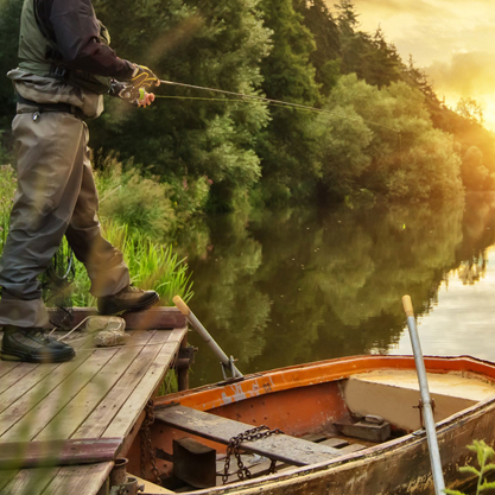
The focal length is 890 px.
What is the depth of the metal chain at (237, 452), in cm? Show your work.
Edges: (223, 484), (281, 431)
True size ≈ 38.2 cm
Size in the image = √((281 - 223)² + (484 - 431)²) = 79 px
Distance = focal length · true size / size in the image = 890 · 38.2 / 79 = 430.4 cm
